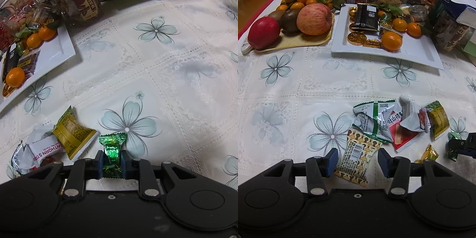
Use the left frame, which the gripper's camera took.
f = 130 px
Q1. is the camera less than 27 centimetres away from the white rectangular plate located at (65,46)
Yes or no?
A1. Yes.

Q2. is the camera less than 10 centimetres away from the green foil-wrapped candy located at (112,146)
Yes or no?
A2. No.

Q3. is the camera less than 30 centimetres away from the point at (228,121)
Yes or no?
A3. Yes.

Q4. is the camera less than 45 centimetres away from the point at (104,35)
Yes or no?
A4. Yes.

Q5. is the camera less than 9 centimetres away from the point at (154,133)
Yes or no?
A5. No.

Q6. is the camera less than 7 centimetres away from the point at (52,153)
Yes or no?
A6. No.

